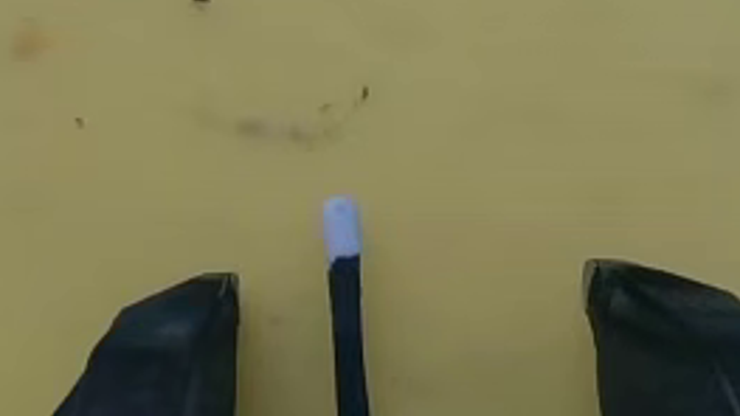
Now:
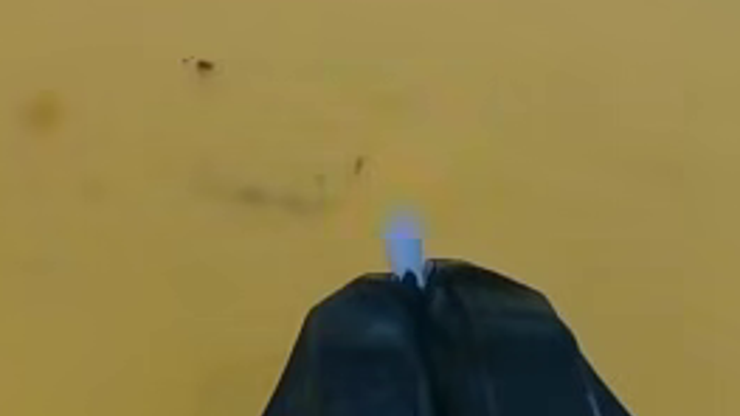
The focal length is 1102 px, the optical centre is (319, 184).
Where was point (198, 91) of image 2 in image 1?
[193, 22]
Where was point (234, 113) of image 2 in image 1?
[230, 44]
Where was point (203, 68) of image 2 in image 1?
[198, 0]
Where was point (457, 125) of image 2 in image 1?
[473, 50]
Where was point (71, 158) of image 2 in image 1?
[52, 95]
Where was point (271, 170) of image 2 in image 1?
[271, 101]
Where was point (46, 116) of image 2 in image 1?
[24, 52]
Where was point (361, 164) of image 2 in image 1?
[370, 93]
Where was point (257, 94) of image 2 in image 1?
[254, 23]
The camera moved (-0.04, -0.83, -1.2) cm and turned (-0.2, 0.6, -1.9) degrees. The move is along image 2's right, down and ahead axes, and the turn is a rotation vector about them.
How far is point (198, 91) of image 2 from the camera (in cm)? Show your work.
In image 1: (193, 22)
Lens distortion: small
Without the rotation = (193, 22) rotated by (0.2, -0.6, 1.9) degrees = (187, 14)
Shift in y = 14 - 91 = -77 px
Pixels from centre = 14 - 184 = -170 px
Depth = (focal length * move down - pixels from centre * move ahead) / shift = (1102 * (-0.83) - (-170) * (-1.2)) / (-77) = (-914.66 - 204) / (-77) = -1118.66 / (-77) = 14.5 cm
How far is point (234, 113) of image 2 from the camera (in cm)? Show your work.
In image 1: (230, 44)
Lens distortion: small
Without the rotation = (230, 44) rotated by (0.2, -0.6, 1.9) degrees = (223, 37)
Shift in y = 37 - 113 = -76 px
Pixels from centre = 37 - 184 = -147 px
Depth = (focal length * move down - pixels from centre * move ahead) / shift = (1102 * (-0.83) - (-147) * (-1.2)) / (-76) = (-914.66 - 176.4) / (-76) = -1091.06 / (-76) = 14.4 cm
